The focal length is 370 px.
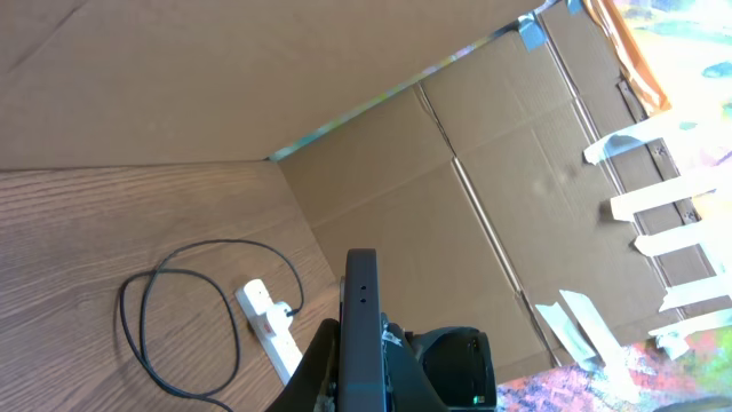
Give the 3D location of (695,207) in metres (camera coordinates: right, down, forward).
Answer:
(0.746, 0.002, 0.834)

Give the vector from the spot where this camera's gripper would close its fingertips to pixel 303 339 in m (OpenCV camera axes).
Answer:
(-0.135, 0.250, 0.698)

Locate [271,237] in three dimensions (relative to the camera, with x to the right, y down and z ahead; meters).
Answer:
(-0.221, 0.071, 0.861)

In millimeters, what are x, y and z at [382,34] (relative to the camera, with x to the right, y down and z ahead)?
(25, -277, 597)

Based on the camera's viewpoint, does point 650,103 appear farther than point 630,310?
No

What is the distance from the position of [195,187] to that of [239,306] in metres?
0.24

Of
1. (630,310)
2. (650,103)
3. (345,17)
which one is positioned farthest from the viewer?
(630,310)

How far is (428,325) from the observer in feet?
3.33

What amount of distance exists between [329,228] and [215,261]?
0.43m

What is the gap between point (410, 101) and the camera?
950 mm

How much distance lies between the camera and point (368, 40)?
1.941ft

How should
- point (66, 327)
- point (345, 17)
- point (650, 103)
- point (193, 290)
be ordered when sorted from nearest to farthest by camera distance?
point (66, 327) → point (345, 17) → point (193, 290) → point (650, 103)

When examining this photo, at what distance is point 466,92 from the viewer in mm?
915

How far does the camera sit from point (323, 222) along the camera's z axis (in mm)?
1056

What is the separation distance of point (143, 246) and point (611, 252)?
38.57 inches

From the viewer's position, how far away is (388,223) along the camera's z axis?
100.6 cm

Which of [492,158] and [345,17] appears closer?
[345,17]

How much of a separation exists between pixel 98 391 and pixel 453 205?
784 mm

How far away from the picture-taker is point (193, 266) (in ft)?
2.01

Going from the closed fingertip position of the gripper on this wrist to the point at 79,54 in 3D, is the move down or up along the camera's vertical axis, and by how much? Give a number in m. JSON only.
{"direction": "up", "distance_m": 0.166}

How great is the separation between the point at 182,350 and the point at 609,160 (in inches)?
37.30

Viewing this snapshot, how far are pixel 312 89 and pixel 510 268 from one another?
0.65 metres

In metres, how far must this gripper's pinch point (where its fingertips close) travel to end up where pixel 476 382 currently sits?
0.21

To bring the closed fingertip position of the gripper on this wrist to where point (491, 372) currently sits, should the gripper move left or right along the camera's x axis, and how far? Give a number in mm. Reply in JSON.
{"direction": "right", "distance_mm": 92}

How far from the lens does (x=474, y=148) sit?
928 millimetres

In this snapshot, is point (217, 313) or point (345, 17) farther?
point (217, 313)

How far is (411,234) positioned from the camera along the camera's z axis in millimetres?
992
